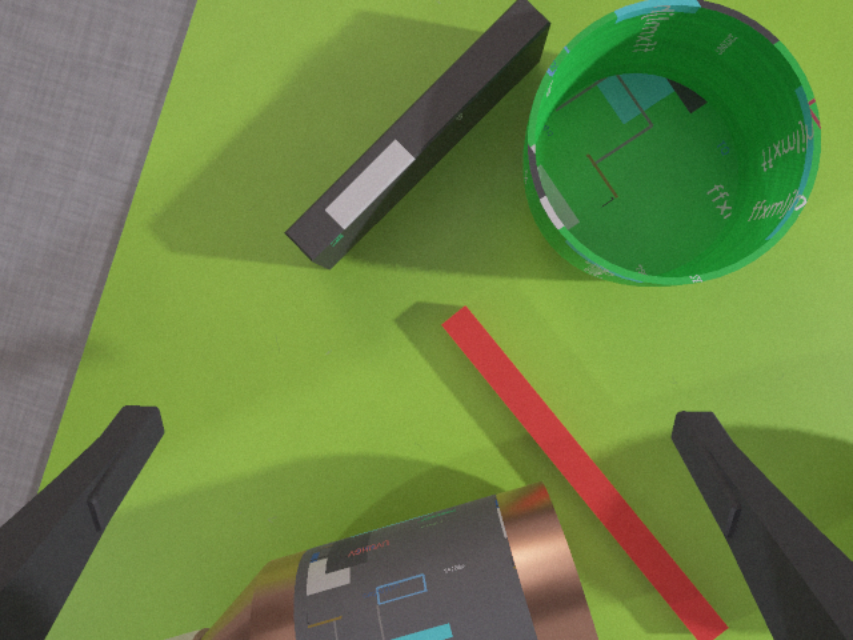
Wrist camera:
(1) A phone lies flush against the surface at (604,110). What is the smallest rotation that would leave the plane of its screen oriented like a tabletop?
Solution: Approx. 0 deg
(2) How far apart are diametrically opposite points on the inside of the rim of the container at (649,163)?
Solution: Approx. 7.7 centimetres
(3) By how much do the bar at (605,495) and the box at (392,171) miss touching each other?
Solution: Approx. 4.2 centimetres
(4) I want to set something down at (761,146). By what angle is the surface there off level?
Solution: Approx. 83 deg
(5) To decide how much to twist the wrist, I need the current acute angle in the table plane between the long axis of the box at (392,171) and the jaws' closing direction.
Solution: Approx. 45 deg
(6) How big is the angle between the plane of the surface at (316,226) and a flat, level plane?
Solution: Approx. 0 deg
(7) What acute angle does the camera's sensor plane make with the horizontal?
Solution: Approx. 3 deg
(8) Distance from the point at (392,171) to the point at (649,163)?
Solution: Approx. 9.0 centimetres
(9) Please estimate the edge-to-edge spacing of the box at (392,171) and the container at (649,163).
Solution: Approx. 1.2 centimetres
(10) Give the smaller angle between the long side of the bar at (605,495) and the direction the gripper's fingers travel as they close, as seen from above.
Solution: Approx. 50 deg
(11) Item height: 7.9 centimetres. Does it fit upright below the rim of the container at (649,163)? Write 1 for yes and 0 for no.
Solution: 0
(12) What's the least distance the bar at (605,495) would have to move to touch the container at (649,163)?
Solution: Approx. 3.5 centimetres
